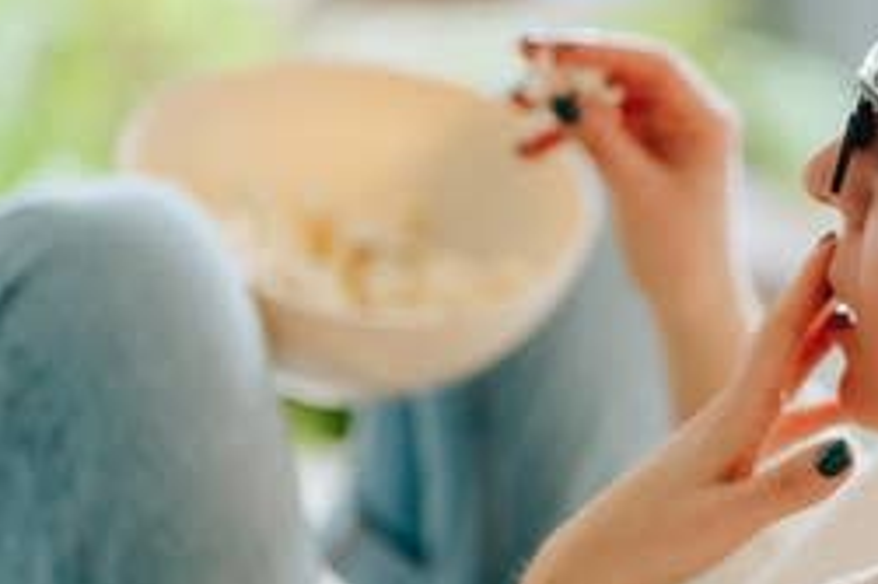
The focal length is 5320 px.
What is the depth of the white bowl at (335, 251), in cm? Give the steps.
Edges: (121, 169), (591, 169)
Real size ≈ 21.2 cm
Size in pixels = 591 - 121 = 470 px
Depth = focal length · real size / size in pixels = 5320 · 21.2 / 470 = 240.0 cm
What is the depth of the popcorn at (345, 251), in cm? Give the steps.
Edges: (235, 255), (533, 277)
Real size ≈ 13.1 cm
Size in pixels = √((533 - 235)² + (277 - 255)²) = 299 px
Depth = focal length · real size / size in pixels = 5320 · 13.1 / 299 = 233.1 cm
